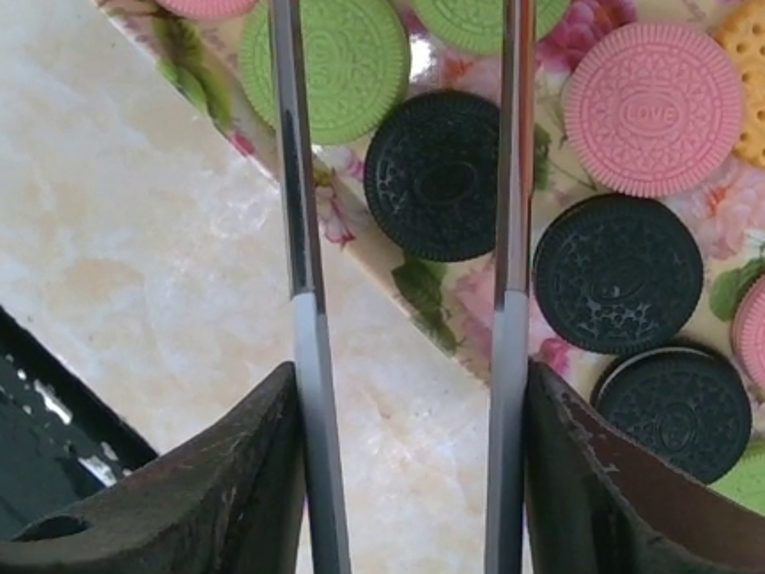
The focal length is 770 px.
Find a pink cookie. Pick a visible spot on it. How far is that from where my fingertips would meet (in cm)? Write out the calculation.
Where the fingertips would meet: pixel (419, 378), depth ≈ 14.9 cm
Pink cookie: pixel (656, 82), depth ≈ 19.3 cm
Forward = object depth - fingertip depth = 19.3 - 14.9 = 4.4 cm
Right of the fingertips ≈ 5.9 cm
Down from the fingertips ≈ -6.9 cm
Total distance = √(forward² + right² + down²) = √(4.4² + 5.9² + (-6.9)²) = 10.1 cm
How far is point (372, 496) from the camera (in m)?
0.249
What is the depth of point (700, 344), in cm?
22.7
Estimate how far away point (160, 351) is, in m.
0.237
